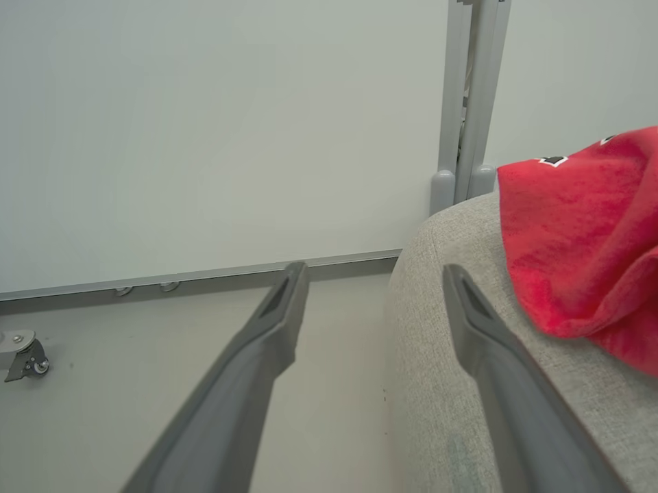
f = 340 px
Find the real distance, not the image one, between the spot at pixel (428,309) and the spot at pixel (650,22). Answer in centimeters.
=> 56.7 centimeters.
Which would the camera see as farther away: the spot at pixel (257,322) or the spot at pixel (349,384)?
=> The spot at pixel (349,384).
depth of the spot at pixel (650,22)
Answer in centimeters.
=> 43.0 centimeters.
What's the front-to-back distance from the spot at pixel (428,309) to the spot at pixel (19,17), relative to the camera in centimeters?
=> 21.6 centimeters.
